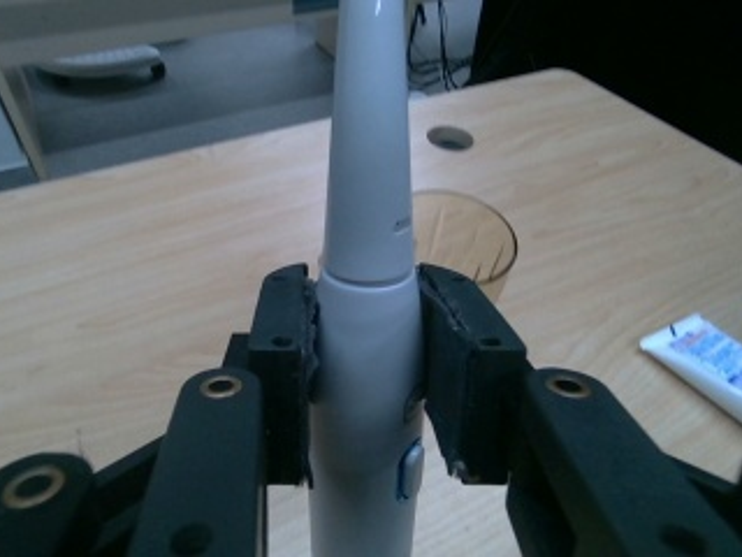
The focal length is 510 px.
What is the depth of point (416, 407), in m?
0.097
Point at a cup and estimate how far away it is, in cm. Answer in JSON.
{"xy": [462, 233], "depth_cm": 31.0}
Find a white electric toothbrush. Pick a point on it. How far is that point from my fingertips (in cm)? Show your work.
Where the fingertips would meet: at (353, 312), depth ≈ 11.4 cm
White electric toothbrush: at (367, 407), depth ≈ 9.3 cm
Forward = object depth − fingertip depth = 9.3 − 11.4 = -2.1 cm
Right of the fingertips ≈ 0.1 cm
Down from the fingertips ≈ 1.6 cm
Total distance = √(forward² + right² + down²) = √((-2.1)² + 0.1² + 1.6²) = 2.6 cm
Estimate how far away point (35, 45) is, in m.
1.163
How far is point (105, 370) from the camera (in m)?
0.325
